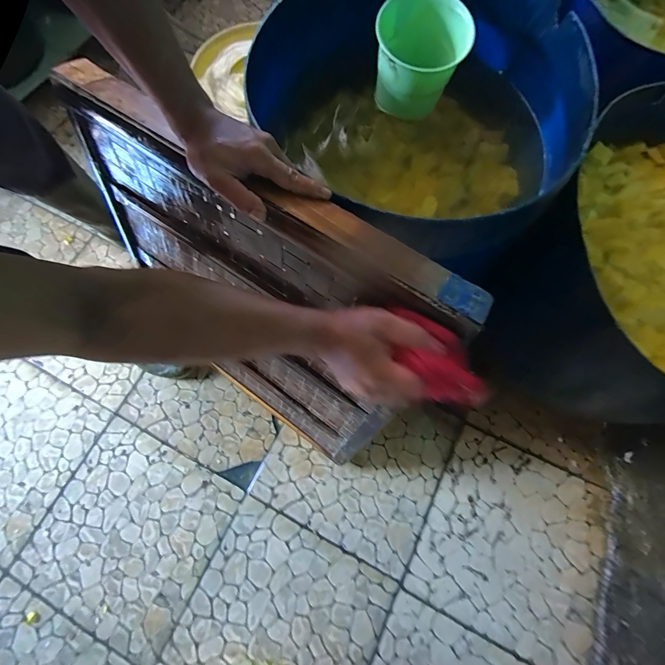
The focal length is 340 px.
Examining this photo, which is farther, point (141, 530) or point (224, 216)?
point (141, 530)

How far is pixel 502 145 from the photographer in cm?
61.3

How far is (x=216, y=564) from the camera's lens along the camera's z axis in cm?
75.6

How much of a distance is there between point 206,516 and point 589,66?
41.73 inches

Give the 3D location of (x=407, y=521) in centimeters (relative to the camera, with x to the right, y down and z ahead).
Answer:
(17.2, 43.5, 77.6)

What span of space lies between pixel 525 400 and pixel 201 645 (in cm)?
92.3

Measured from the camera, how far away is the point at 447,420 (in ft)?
2.789

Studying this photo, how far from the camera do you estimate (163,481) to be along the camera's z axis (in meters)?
0.808

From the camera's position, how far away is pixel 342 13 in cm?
58.8

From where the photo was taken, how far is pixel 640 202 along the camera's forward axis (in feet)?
1.935

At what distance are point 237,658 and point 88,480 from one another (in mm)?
520

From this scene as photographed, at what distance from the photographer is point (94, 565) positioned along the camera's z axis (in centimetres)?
75.3

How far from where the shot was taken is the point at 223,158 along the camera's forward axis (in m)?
0.342

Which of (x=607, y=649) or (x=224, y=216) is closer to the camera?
(x=224, y=216)

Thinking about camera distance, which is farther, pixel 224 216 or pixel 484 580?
pixel 484 580

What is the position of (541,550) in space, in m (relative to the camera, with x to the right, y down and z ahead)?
(0.463, 0.483, 0.748)

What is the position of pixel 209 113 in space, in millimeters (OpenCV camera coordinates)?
(-127, -225, 347)

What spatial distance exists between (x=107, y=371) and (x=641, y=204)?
1.209m

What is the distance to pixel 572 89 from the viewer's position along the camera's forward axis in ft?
1.579

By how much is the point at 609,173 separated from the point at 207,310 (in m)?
0.728

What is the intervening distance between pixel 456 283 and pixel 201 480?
0.758 m
